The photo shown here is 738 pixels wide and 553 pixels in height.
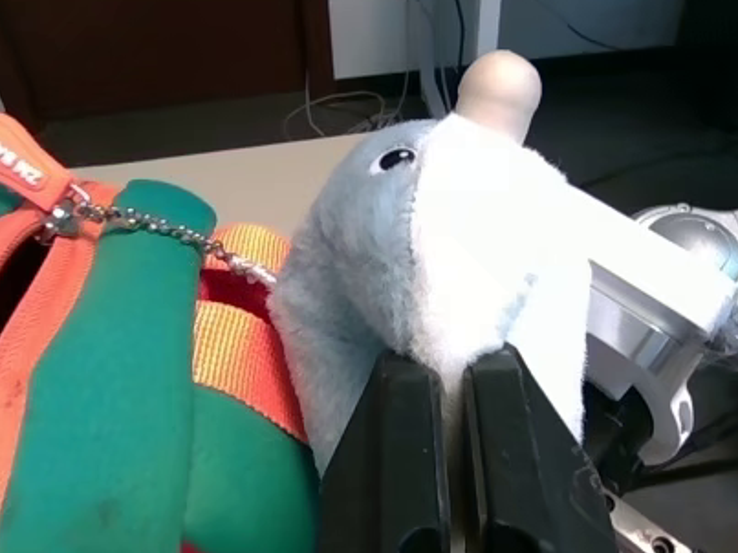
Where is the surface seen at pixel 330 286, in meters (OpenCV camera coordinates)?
(-0.006, 0.002, 0.121)

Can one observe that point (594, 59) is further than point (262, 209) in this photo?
Yes

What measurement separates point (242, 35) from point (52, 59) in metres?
0.548

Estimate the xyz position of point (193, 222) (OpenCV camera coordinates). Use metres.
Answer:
(-0.039, -0.012, 0.167)

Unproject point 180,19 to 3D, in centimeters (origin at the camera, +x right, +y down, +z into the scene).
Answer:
(-53.4, -73.0, 214.1)

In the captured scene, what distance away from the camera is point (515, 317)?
4.51 inches

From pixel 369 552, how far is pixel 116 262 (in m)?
0.094

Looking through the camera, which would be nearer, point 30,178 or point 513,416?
point 513,416

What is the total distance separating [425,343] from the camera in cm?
10.6

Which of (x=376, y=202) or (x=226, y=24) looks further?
(x=226, y=24)

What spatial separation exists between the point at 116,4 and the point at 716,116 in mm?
1712

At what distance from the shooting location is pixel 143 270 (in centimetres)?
14.6

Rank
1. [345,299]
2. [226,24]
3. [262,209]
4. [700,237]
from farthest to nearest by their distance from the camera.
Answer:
[226,24] > [262,209] > [700,237] > [345,299]

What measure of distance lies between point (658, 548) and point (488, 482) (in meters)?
0.145

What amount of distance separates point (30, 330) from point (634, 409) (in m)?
0.172

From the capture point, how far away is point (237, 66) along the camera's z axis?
2258mm

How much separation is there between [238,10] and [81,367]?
219.1 centimetres

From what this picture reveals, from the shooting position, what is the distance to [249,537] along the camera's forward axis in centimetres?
12.5

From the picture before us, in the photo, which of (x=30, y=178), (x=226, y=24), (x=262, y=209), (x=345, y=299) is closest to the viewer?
(x=345, y=299)

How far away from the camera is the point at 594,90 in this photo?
7.424 ft

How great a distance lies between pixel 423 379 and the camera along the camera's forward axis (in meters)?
0.100

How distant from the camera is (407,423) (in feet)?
0.298

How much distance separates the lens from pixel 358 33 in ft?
7.182
